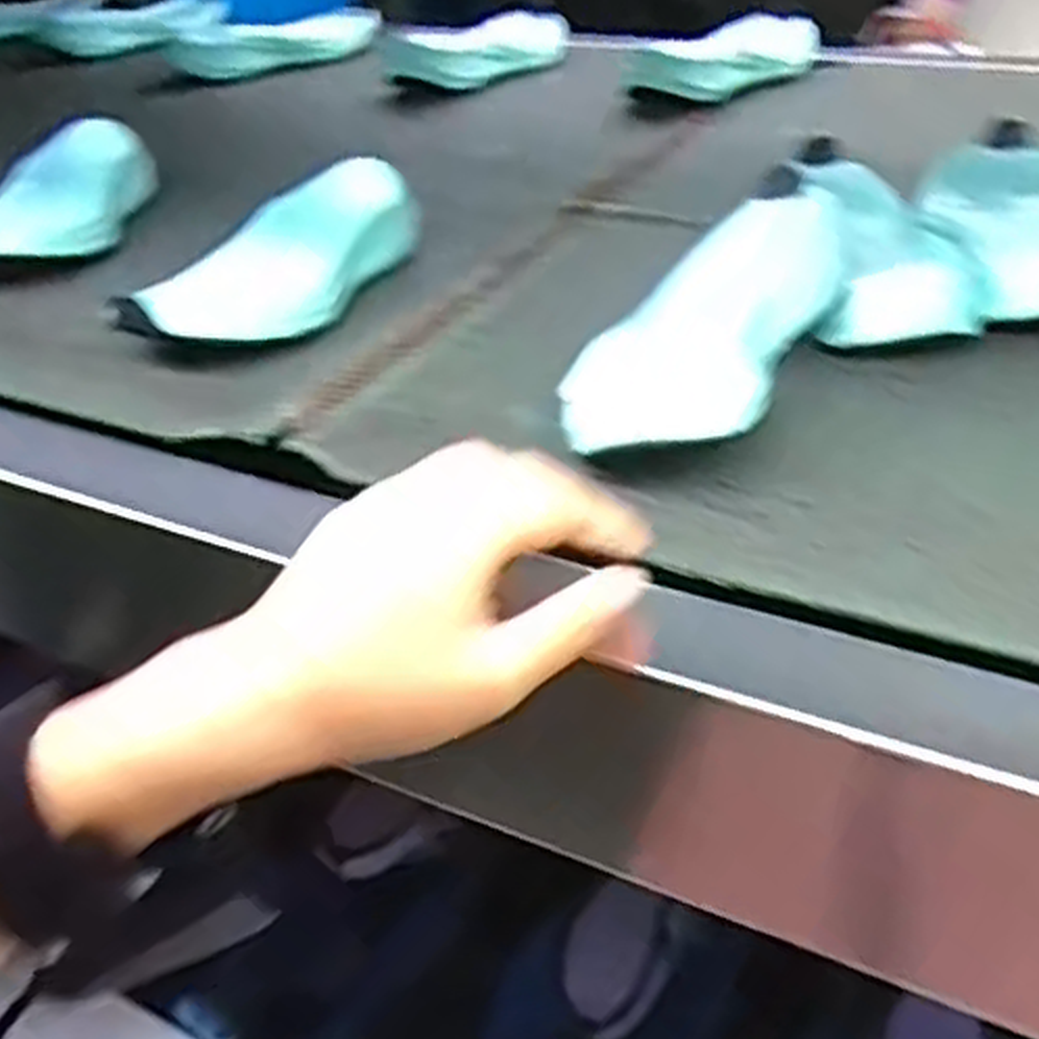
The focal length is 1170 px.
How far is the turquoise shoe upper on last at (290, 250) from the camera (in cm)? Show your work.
Endpoints: (158, 335), (402, 175)
Actual size ≈ 14.5 cm
Size in pixels = √((402 - 158)² + (335 - 175)²) = 292 px
Depth = focal length × actual size / size in pixels = 1170 × 14.5 / 292 = 58.1 cm
